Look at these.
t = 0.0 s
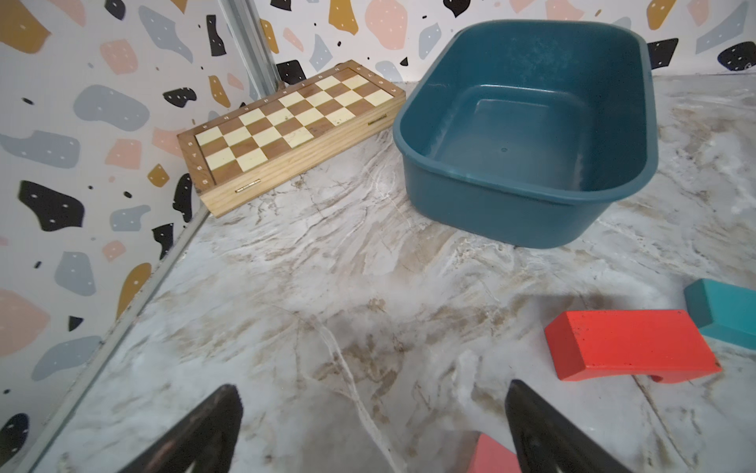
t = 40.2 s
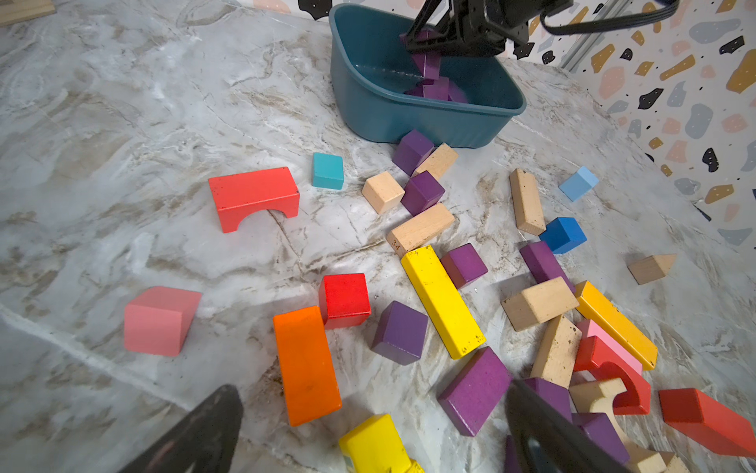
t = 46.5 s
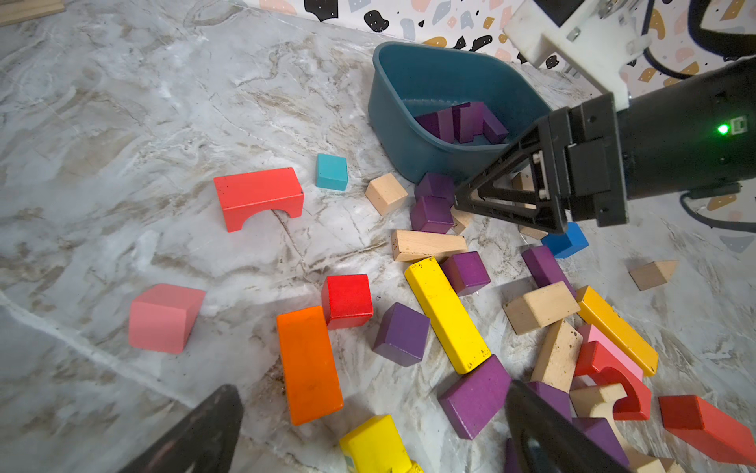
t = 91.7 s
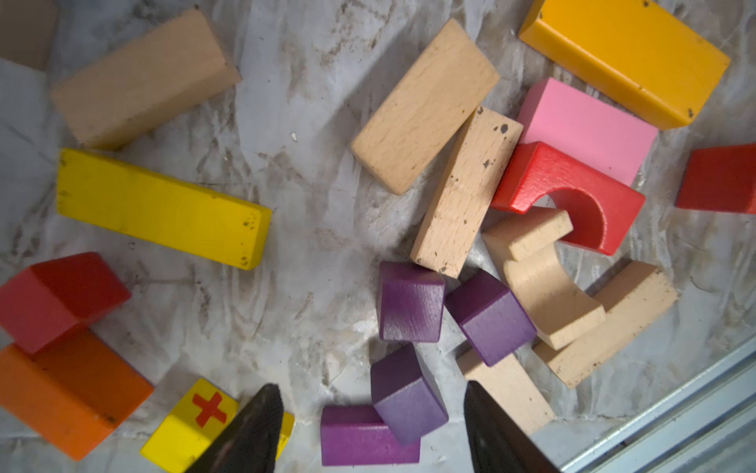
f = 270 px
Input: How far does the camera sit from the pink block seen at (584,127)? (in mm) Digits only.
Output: 123
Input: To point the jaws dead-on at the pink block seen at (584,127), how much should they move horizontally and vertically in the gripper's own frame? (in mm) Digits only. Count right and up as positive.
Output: [97, 77]
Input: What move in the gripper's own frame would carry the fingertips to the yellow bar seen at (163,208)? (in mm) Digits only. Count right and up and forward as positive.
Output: [-96, 47, 53]
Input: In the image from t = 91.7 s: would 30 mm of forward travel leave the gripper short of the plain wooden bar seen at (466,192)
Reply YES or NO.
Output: YES.
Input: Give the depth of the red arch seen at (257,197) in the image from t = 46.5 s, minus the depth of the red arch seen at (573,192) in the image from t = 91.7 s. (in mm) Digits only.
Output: 71
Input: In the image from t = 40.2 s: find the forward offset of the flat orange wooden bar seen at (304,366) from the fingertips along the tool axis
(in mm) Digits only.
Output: 45
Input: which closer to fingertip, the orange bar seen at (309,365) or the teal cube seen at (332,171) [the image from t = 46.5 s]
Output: orange bar
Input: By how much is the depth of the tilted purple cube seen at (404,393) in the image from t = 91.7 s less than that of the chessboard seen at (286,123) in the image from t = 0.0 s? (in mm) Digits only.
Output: 155
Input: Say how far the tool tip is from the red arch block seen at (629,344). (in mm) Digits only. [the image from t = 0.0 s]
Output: 133
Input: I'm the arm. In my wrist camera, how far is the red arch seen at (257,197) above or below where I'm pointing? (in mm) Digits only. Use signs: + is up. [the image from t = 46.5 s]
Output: 28
